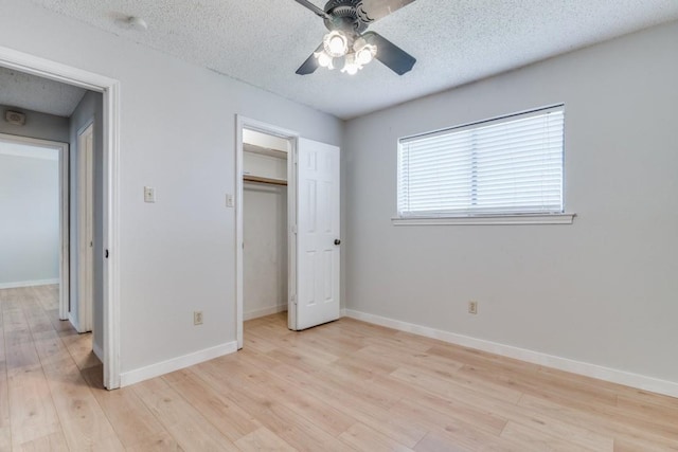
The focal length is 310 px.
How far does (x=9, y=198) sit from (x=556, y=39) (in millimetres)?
8256

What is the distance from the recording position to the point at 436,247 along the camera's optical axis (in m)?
3.07

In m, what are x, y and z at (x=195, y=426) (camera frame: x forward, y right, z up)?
(1.70, -0.78, -1.09)

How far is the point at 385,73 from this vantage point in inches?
104

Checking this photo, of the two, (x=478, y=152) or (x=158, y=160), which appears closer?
(x=158, y=160)

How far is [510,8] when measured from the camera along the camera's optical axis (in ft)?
6.11

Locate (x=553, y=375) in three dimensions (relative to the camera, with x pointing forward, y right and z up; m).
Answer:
(2.29, 1.58, -1.10)

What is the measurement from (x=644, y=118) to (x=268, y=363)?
3.21 m

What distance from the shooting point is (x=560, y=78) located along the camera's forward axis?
2383 mm

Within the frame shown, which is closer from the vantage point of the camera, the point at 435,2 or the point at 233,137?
the point at 435,2

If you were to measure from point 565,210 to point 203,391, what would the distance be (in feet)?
9.54

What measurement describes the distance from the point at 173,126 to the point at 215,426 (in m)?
2.07

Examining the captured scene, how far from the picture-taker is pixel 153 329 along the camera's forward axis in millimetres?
2281

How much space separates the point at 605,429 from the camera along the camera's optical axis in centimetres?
168

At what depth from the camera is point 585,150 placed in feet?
7.52

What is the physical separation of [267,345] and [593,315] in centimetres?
262

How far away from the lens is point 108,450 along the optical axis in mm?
1505

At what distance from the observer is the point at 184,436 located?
5.28 ft

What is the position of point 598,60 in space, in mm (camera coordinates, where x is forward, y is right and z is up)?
(2244, 1865, 1190)

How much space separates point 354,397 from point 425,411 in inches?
17.3

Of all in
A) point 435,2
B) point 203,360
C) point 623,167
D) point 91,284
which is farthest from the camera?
point 91,284

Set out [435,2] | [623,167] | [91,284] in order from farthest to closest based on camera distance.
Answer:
[91,284] → [623,167] → [435,2]

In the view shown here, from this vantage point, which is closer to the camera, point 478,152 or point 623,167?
point 623,167
